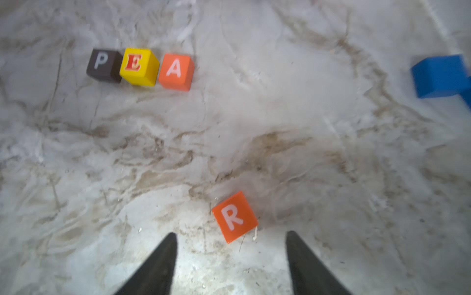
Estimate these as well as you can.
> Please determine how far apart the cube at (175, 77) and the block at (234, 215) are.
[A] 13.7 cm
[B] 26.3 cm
A
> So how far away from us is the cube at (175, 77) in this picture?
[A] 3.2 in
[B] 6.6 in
B
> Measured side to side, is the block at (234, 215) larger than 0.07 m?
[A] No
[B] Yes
A
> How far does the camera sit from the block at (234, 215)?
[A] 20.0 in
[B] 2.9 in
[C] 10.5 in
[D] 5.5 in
D
